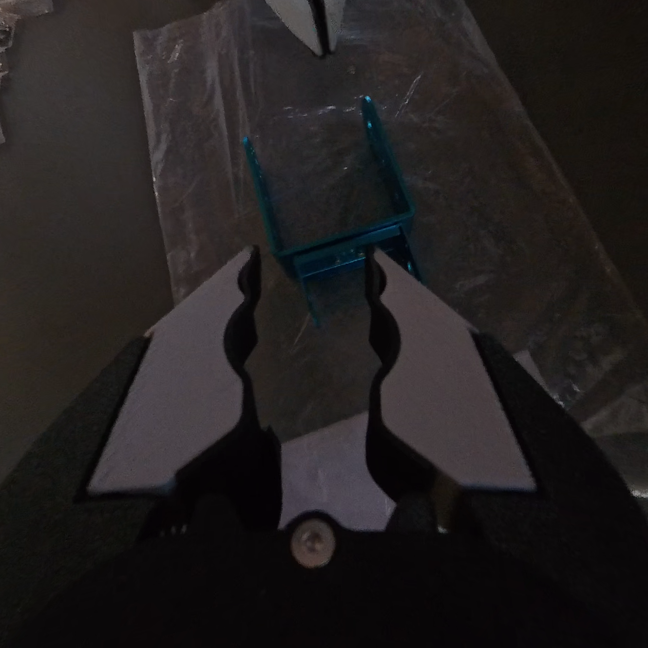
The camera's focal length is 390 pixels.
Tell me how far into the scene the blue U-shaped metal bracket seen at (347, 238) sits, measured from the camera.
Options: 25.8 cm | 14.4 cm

14.4 cm

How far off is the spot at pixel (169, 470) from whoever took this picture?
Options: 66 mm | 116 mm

66 mm

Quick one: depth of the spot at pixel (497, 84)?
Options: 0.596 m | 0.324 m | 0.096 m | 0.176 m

0.176 m

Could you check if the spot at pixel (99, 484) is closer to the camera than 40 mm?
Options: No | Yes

No

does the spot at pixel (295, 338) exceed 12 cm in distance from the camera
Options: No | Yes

Yes

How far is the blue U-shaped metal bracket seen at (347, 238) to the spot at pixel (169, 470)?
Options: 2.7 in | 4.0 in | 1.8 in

4.0 in

